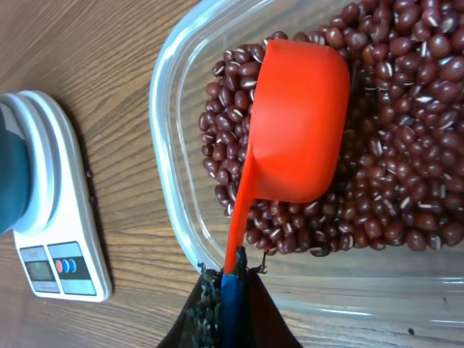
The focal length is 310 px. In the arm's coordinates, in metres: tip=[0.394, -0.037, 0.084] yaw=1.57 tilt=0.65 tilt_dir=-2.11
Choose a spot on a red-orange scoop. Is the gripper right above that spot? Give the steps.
Red-orange scoop: pixel (298, 117)
Spot straight below the gripper: (292, 248)
Error right in the image: about 0.011 m
Error up in the image: about 0.052 m
Image right, in the arm's axes = (cos(yaw), sin(yaw)) = (cos(1.57), sin(1.57)) = (0.001, 1.000)
Image up, in the arm's axes = (-sin(yaw), cos(yaw)) = (-1.000, 0.001)
Move = error right * image right + error up * image up = 0.011 * (0.001, 1.000) + 0.052 * (-1.000, 0.001) = (-0.052, 0.011) m
New position = tip + move = (0.394, -0.037) + (-0.052, 0.011) = (0.342, -0.026) m
Distance to move = sqrt((-0.052)^2 + 0.011^2) = 0.053 m
Lined up (within 0.02 m)? 0.053 >= 0.02, so no
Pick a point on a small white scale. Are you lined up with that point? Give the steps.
Small white scale: pixel (55, 235)
Spot straight below the gripper: (292, 248)
Error right in the image: about -0.266 m
Error up in the image: about -0.052 m, ignoring height (the point only appears above the landing spot because of the viewpoint)
Image right, in the arm's axes = (cos(yaw), sin(yaw)) = (cos(1.57), sin(1.57)) = (0.001, 1.000)
Image up, in the arm's axes = (-sin(yaw), cos(yaw)) = (-1.000, 0.001)
Move = error right * image right + error up * image up = -0.266 * (0.001, 1.000) + (-0.052) * (-1.000, 0.001) = (0.052, -0.266) m
New position = tip + move = (0.394, -0.037) + (0.052, -0.266) = (0.446, -0.303) m
Distance to move = sqrt(0.052^2 + (-0.266)^2) = 0.271 m
Lined up (within 0.02 m)? 0.271 >= 0.02, so no
